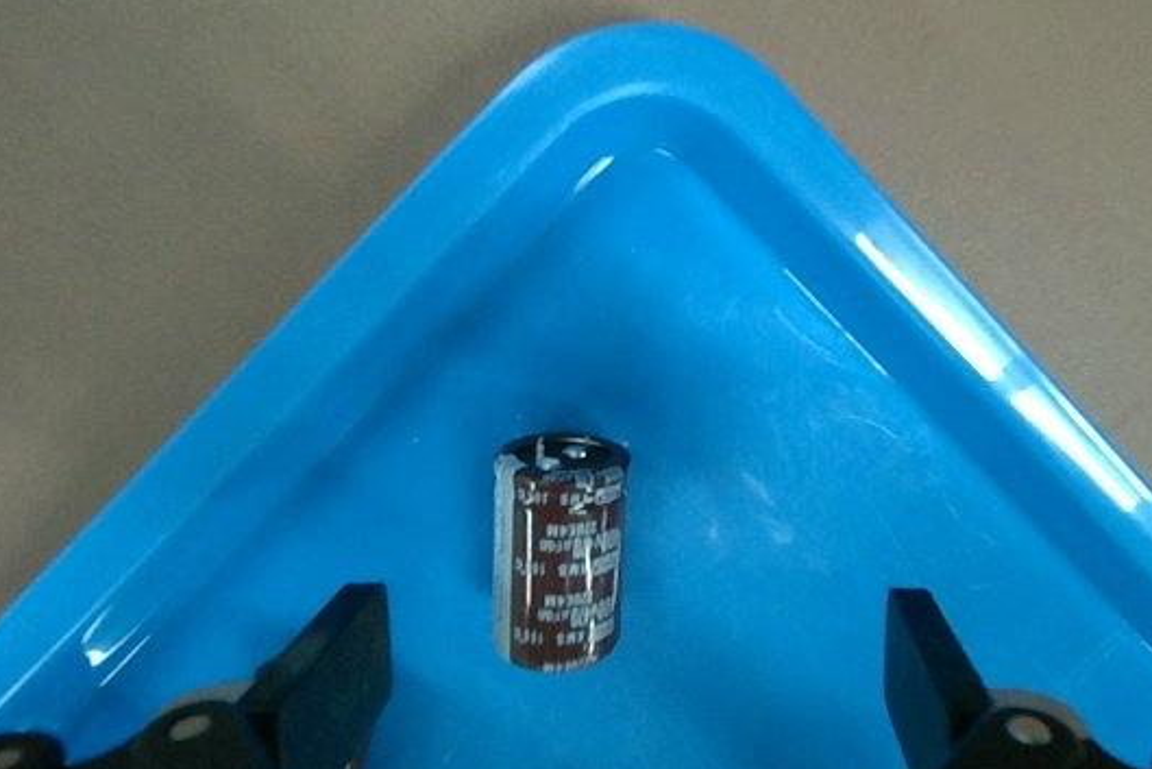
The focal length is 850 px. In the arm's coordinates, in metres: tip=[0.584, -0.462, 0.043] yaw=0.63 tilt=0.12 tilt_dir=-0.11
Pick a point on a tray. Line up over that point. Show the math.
Tray: pixel (647, 260)
Where the gripper would land: (632, 534)
Error right in the image ≈ 0.006 m
Error up in the image ≈ 0.068 m
Image right, in the arm's axes = (cos(yaw), sin(yaw)) = (cos(0.63), sin(0.63)) = (0.808, 0.589)
Image up, in the arm's axes = (-sin(yaw), cos(yaw)) = (-0.589, 0.808)
Move = error right × image right + error up × image up = 0.006 × (0.808, 0.589) + 0.068 × (-0.589, 0.808) = (-0.035, 0.058) m
Goal = tip + move = (0.584, -0.462) + (-0.035, 0.058) = (0.549, -0.404) m
Distance to move = √((-0.035)² + 0.058²) = 0.068 m
Lined up before the move (within 0.02 m)? 0.068 ≥ 0.02, so no
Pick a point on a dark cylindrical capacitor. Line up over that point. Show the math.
Dark cylindrical capacitor: pixel (560, 484)
Where the gripper would land: (632, 534)
Error right in the image ≈ -0.015 m
Error up in the image ≈ 0.024 m
Image right, in the arm's axes = (cos(yaw), sin(yaw)) = (cos(0.63), sin(0.63)) = (0.808, 0.589)
Image up, in the arm's axes = (-sin(yaw), cos(yaw)) = (-0.589, 0.808)
Move = error right × image right + error up × image up = -0.015 × (0.808, 0.589) + 0.024 × (-0.589, 0.808) = (-0.026, 0.011) m
Goal = tip + move = (0.584, -0.462) + (-0.026, 0.011) = (0.558, -0.451) m
Distance to move = √((-0.026)² + 0.011²) = 0.028 m
Lined up before the move (within 0.02 m)? 0.028 ≥ 0.02, so no
